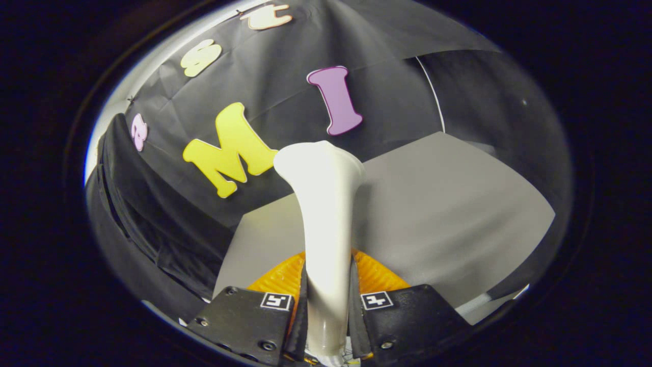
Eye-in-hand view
The camera sees the black wall @ 285,67 at a depth of 38 cm.
Taking depth into account, the black wall @ 285,67 and the spot at pixel 214,225 are 57 cm apart.
The straight-line distance between the steamer @ 326,224 and the spot at pixel 442,253 is 11 cm.
The spot at pixel 244,87 sits 40 cm from the camera.
The picture puts the steamer @ 326,224 at a depth of 12 cm.
The range from the camera to the spot at pixel 410,81 is 39 cm.
The camera's distance to the spot at pixel 214,225 is greater than its distance to the spot at pixel 447,215 by 18 cm.
The distance from the spot at pixel 447,215 to the spot at pixel 410,81 is 52 cm.
